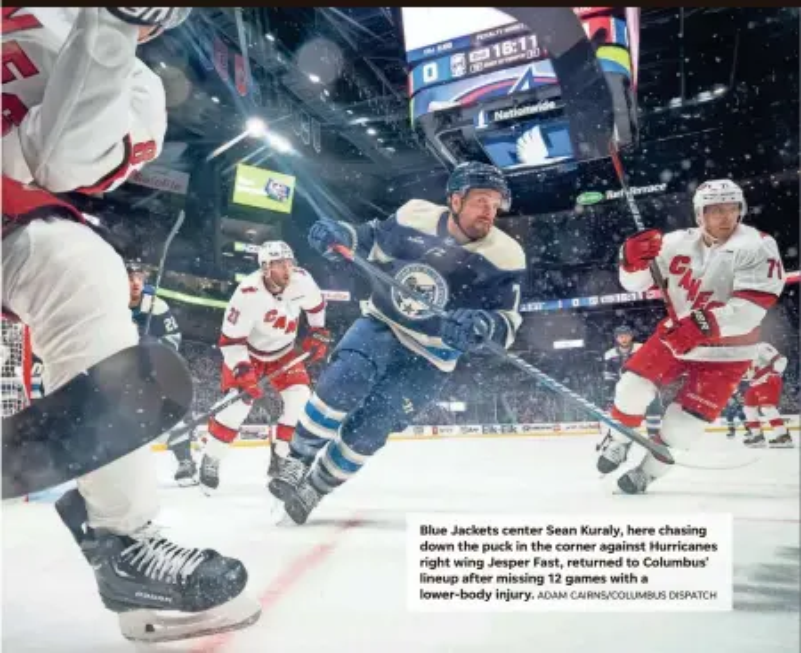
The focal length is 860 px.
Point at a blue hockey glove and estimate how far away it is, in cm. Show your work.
Pixel: (467, 330)
Edges: (440, 335), (493, 322)
Size in the image = √((493 - 440)² + (335 - 322)²) = 55 px
Physical size ≈ 21.0 cm
Depth = focal length × physical size / size in the image = 860 × 21.0 / 55 = 328.4 cm
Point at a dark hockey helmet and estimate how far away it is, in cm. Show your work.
Pixel: (477, 180)
Edges: (451, 175), (508, 187)
Size in the image = √((508 - 451)² + (187 - 175)²) = 58 px
Physical size ≈ 22.7 cm
Depth = focal length × physical size / size in the image = 860 × 22.7 / 58 = 336.6 cm
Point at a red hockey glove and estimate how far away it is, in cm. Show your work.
Pixel: (691, 331)
Edges: (666, 344), (716, 321)
Size in the image = √((716 - 666)² + (344 - 321)²) = 55 px
Physical size ≈ 22.1 cm
Depth = focal length × physical size / size in the image = 860 × 22.1 / 55 = 345.6 cm
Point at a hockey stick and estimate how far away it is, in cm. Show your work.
Pixel: (509, 356)
Edges: (331, 246), (673, 459)
Size in the image = √((673 - 331)² + (459 - 246)²) = 403 px
Physical size ≈ 158.3 cm
Depth = focal length × physical size / size in the image = 860 × 158.3 / 403 = 337.8 cm
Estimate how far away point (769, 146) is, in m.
3.458
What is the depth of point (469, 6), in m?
3.437
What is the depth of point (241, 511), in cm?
326.5
